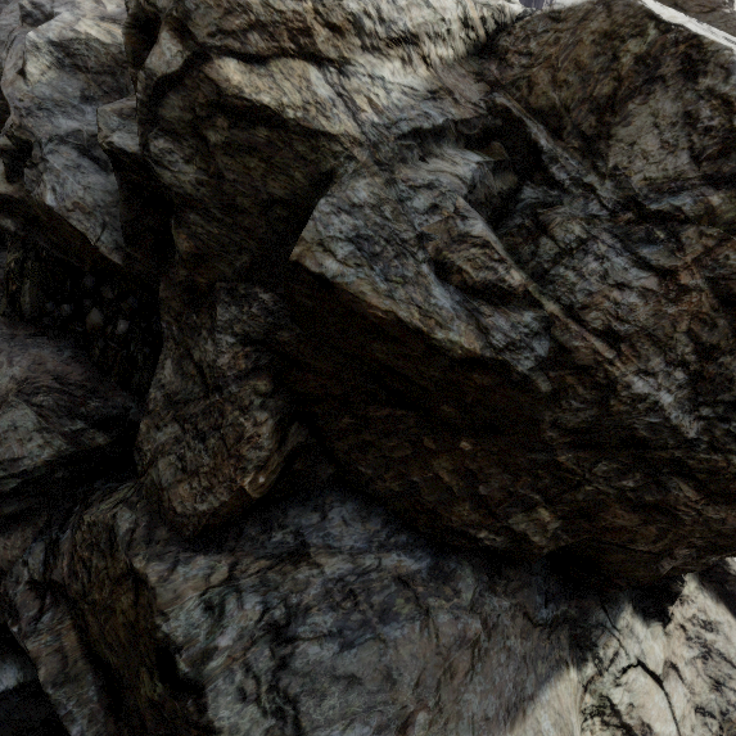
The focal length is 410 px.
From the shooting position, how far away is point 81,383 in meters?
3.61

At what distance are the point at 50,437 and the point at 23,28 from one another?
407cm

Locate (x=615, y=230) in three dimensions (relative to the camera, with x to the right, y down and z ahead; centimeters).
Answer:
(140, -78, 234)

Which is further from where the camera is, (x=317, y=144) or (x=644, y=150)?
(x=644, y=150)

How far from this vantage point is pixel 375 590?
9.10 feet

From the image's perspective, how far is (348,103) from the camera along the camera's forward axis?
2147 millimetres

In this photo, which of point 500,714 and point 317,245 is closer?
point 317,245

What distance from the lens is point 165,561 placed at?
250cm

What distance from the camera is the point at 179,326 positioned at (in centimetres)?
292

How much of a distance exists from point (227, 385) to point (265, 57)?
1865mm

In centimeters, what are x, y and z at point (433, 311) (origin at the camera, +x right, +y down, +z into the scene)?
(33, -29, 211)

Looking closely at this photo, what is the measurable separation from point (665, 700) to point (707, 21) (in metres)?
5.75

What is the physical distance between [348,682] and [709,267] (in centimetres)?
297

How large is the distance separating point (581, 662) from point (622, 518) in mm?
1607

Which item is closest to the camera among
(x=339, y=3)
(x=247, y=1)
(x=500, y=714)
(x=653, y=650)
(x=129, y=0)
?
(x=247, y=1)

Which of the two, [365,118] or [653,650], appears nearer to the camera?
[365,118]

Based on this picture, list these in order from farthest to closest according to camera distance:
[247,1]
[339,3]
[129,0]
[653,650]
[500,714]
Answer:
[653,650]
[500,714]
[129,0]
[339,3]
[247,1]

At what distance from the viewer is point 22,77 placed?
11.0 ft

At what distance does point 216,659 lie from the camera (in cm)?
228

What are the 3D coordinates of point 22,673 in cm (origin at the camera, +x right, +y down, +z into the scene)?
(-264, 233, 315)

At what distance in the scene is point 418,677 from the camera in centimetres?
251

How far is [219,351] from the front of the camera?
8.65 ft

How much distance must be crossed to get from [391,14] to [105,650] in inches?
173
